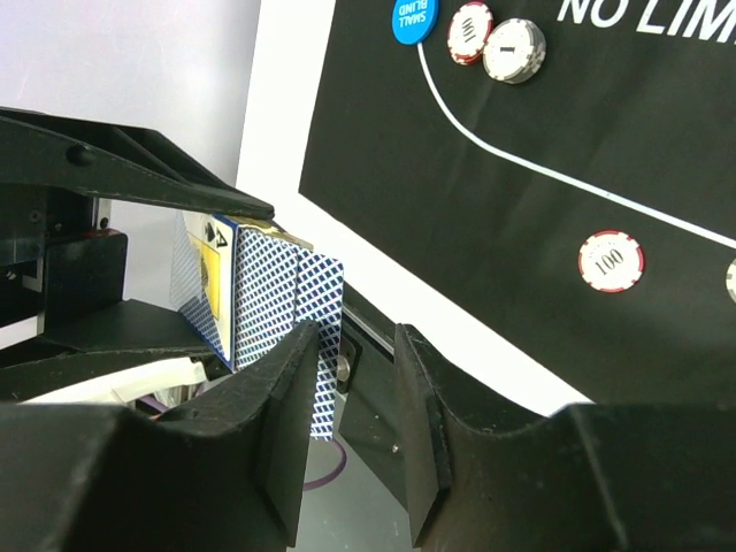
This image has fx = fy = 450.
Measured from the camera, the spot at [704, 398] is 0.261 m away.
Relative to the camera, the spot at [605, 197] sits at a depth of 0.291 m.
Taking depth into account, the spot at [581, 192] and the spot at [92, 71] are 0.571 m apart.
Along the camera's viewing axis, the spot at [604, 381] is 0.303 m out.
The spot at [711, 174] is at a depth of 0.248 m.
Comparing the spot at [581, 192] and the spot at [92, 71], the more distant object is the spot at [92, 71].
